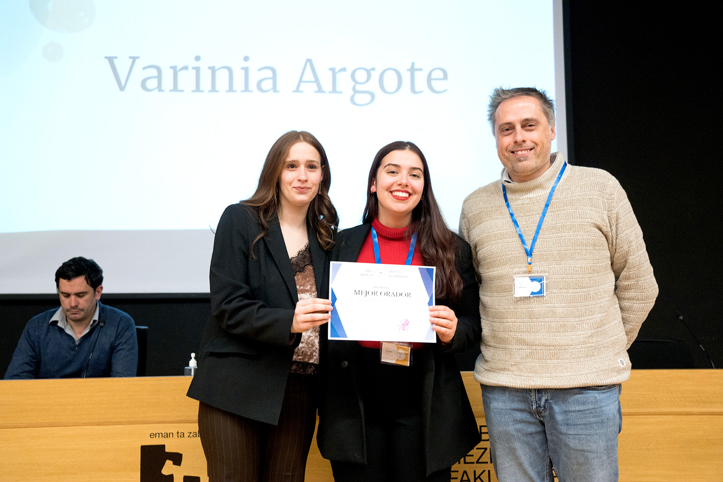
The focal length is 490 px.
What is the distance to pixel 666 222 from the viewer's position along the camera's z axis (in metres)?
3.80

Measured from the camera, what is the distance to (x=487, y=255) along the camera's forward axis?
1.55 m

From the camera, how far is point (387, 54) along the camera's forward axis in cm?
328

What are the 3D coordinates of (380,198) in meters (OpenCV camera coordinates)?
(0.06, -0.14, 1.56)

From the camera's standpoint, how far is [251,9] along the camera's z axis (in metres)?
3.24

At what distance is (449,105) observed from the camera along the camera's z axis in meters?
3.32

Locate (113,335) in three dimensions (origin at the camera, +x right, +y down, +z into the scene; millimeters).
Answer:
(-1325, 505, 2617)

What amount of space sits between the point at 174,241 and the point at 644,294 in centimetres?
279

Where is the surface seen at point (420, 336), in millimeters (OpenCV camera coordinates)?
(165, 266, 1368)

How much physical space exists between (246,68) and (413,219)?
2141 mm

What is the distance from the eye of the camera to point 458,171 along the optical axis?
3334 millimetres

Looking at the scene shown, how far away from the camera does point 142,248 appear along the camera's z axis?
329 cm

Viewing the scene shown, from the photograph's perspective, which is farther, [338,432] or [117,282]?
[117,282]

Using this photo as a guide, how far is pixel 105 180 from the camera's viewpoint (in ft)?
10.5

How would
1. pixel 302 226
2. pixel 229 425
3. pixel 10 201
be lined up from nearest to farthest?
pixel 229 425 < pixel 302 226 < pixel 10 201

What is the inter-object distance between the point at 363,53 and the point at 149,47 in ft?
4.58

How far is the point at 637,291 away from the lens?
1502 mm

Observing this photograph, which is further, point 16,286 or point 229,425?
point 16,286

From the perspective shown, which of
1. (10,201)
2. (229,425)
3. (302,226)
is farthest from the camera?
(10,201)

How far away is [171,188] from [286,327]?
2256 mm

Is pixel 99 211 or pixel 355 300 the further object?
pixel 99 211

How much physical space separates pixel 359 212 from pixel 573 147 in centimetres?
176

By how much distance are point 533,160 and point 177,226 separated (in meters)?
2.47
